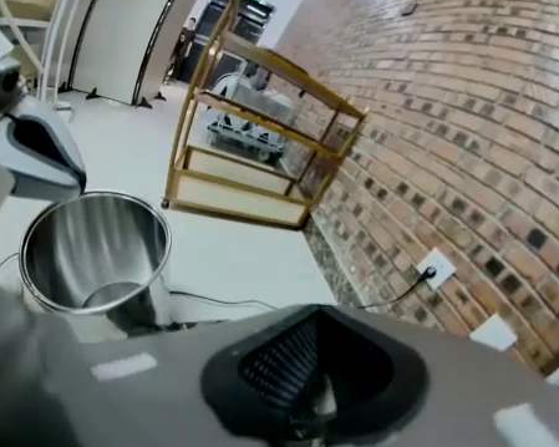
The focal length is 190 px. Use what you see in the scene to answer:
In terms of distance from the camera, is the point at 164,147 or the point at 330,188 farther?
the point at 164,147

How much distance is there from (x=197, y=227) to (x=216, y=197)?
0.473 ft

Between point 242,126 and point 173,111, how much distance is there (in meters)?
1.18

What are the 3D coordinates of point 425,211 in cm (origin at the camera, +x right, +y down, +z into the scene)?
(44.1, -3.5, 46.3)

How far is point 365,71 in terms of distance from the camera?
0.79 m

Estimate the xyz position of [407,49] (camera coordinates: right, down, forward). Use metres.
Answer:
(0.554, -0.827, 0.533)

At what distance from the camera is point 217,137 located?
5.079ft

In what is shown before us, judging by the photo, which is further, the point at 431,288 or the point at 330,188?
the point at 330,188

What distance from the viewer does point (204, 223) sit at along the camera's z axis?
804 millimetres

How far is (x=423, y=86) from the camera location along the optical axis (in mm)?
475

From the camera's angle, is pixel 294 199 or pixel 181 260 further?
pixel 294 199

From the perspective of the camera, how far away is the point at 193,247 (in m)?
0.69

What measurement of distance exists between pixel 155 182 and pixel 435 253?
118.5cm

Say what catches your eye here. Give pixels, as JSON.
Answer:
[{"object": "wastebasket", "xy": [93, 252]}]

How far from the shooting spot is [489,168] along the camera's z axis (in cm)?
28.9

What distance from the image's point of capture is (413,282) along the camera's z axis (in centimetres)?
46.3

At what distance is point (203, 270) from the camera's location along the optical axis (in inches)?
24.69

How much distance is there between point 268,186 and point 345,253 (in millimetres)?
630
